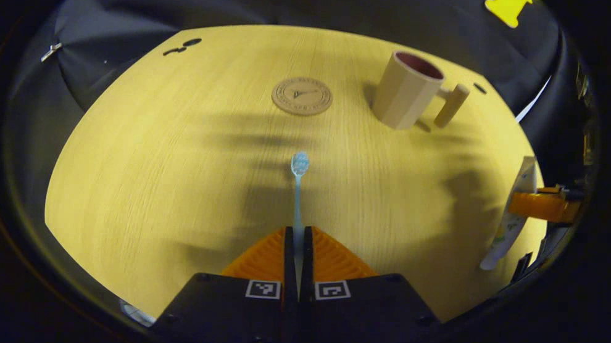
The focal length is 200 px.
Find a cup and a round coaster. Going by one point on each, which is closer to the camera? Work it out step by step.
Cup: pixel (412, 79), depth ≈ 18.0 cm
Round coaster: pixel (302, 94), depth ≈ 29.1 cm
Depths: 18.0 < 29.1
Closer: cup
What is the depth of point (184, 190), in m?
0.185
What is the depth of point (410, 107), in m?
0.213
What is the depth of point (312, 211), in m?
0.183
